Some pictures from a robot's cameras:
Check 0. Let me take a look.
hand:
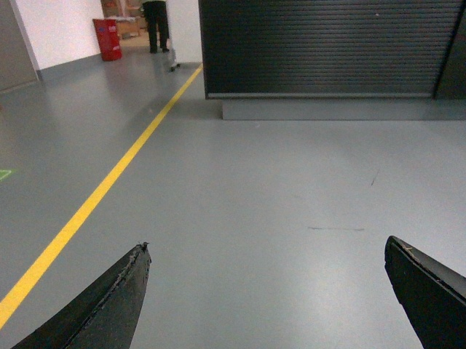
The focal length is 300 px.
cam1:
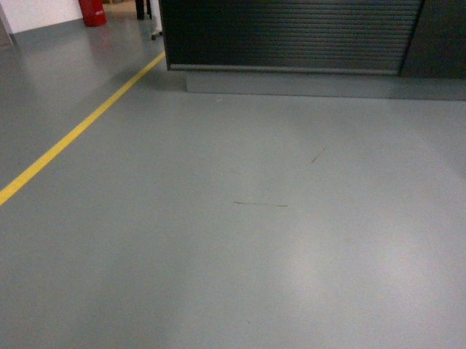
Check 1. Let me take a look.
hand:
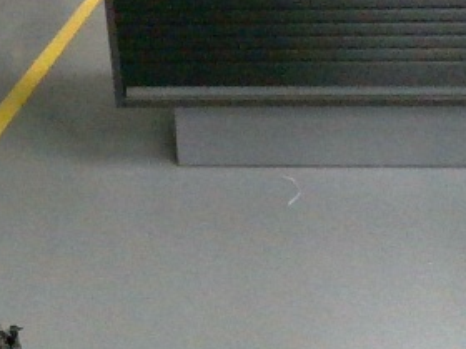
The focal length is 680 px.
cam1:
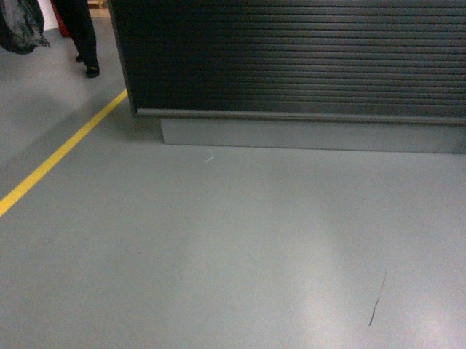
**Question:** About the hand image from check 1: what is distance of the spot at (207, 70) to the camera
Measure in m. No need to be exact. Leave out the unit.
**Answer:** 1.2

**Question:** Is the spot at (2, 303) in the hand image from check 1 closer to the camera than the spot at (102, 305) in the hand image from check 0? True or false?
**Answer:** False.

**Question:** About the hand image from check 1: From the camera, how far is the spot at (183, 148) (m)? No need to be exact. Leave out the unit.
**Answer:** 1.3

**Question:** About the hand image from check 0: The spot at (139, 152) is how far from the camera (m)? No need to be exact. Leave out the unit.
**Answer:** 1.5

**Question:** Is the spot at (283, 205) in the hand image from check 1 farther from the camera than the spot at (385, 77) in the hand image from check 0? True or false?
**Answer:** False.

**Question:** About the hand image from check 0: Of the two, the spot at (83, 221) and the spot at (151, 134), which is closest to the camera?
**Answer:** spot at (83, 221)

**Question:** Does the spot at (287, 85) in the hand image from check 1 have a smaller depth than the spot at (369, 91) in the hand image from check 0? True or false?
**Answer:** True.

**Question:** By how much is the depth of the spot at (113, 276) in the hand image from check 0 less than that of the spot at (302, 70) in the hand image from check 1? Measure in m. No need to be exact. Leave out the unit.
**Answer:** 1.1

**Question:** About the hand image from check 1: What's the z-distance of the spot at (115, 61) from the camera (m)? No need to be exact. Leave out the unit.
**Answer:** 1.2

